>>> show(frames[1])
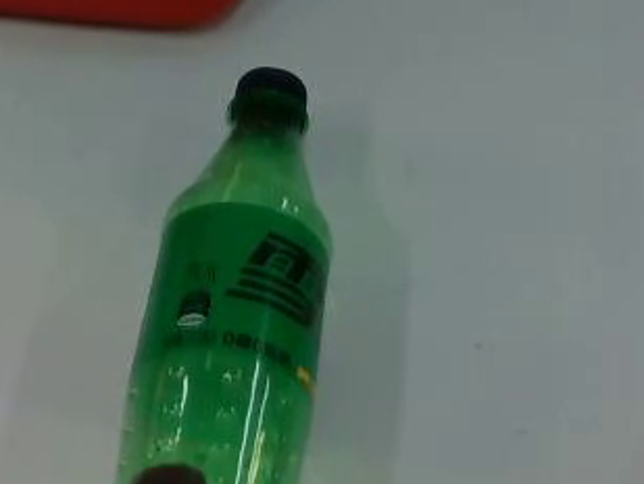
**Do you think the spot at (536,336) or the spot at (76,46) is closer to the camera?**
The spot at (536,336).

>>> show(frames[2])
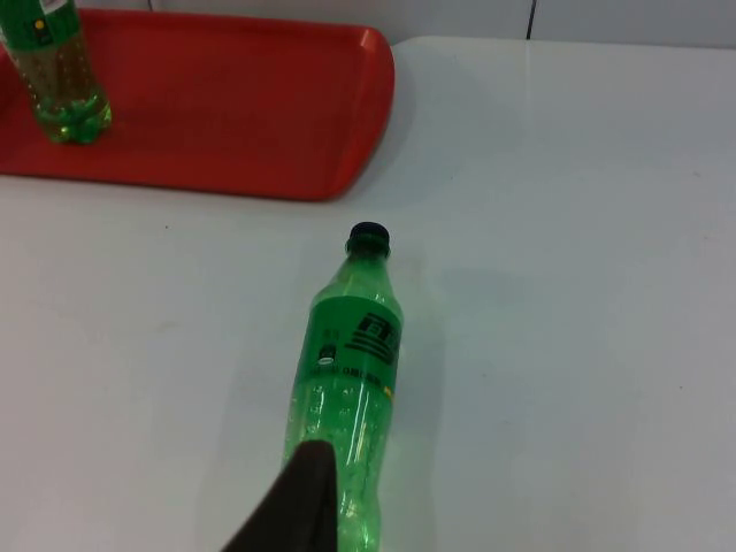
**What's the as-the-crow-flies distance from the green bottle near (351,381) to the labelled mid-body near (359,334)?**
33 millimeters.

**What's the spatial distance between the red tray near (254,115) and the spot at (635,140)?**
339 millimeters.

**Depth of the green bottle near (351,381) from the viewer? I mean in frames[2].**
390 millimeters.

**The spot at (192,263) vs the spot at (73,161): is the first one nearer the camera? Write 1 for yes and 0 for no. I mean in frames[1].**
1

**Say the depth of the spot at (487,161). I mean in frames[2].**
602 millimeters.

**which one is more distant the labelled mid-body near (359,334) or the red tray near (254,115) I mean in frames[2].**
The red tray.

